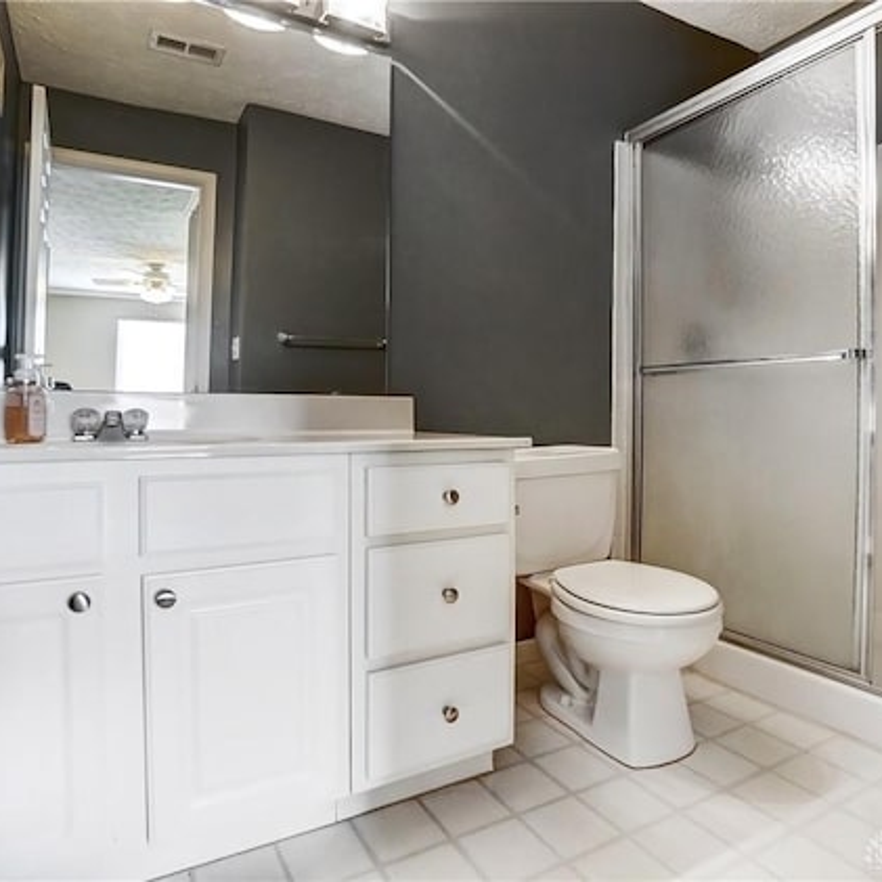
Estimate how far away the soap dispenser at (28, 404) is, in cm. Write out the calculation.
Opposite edges: (24, 353), (22, 443)
True size ≈ 18.0 cm
Size in pixels = √((24 - 22)² + (443 - 353)²) = 90 px
Focal length ≈ 640 px
Depth = focal length · true size / size in pixels = 640 · 18.0 / 90 = 128.0 cm
